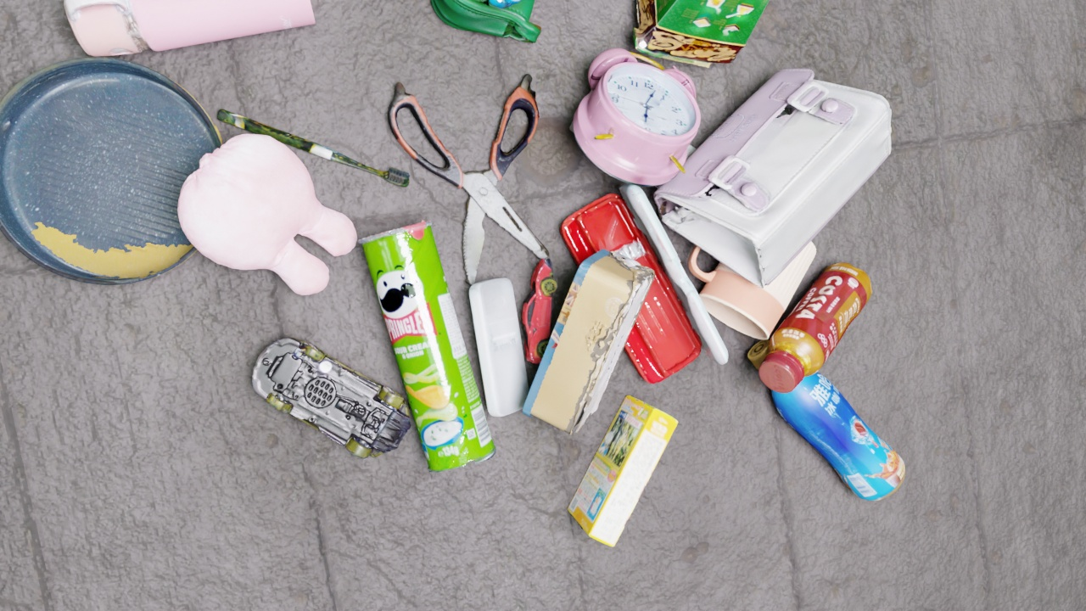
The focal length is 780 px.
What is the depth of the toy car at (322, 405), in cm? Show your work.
Opposite edges: (258, 355), (402, 439)
True size parallel to the image plane ≈ 16.0 cm
Apparent size = √((402 − 258)² + (439 − 355)²) = 167 px
Distance = focal length × true size ÷ apparent size = 780 × 16.0 ÷ 167 = 74.7 cm
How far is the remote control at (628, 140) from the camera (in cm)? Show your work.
Opposite edges: (572, 124), (687, 150)
True size parallel to the image plane ≈ 12.3 cm
Apparent size = √((687 − 572)² + (150 − 124)²) = 118 px
Distance = focal length × true size ÷ apparent size = 780 × 12.3 ÷ 118 = 81.3 cm
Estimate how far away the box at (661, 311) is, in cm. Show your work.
Opposite edges: (592, 200), (685, 366)
True size parallel to the image plane ≈ 19.1 cm
Apparent size = √((685 − 592)² + (366 − 200)²) = 190 px
Distance = focal length × true size ÷ apparent size = 780 × 19.1 ÷ 190 = 78.4 cm
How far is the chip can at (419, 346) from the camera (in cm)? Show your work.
Opposite edges: (393, 228), (463, 465)
True size parallel to the image plane ≈ 23.8 cm
Apparent size = √((463 − 393)² + (465 − 228)²) = 247 px
Distance = focal length × true size ÷ apparent size = 780 × 23.8 ÷ 247 = 75.2 cm
